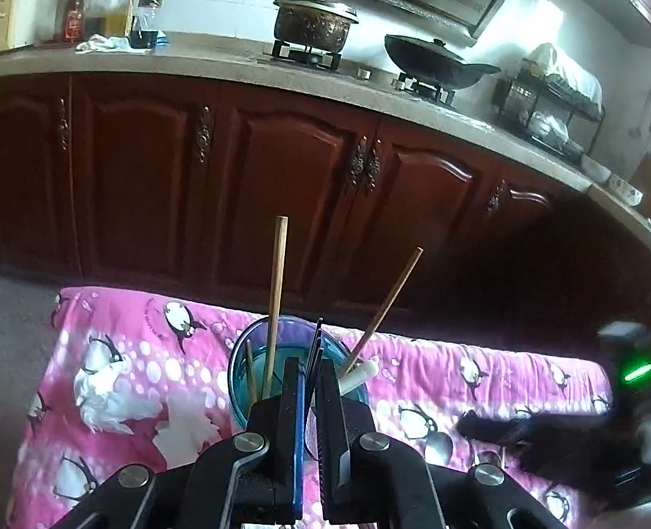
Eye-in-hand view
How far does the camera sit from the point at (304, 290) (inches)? 46
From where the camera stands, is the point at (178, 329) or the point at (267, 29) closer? point at (178, 329)
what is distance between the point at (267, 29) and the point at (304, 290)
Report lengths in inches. 38
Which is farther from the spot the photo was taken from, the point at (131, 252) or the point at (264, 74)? point at (131, 252)
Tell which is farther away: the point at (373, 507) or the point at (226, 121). point at (226, 121)
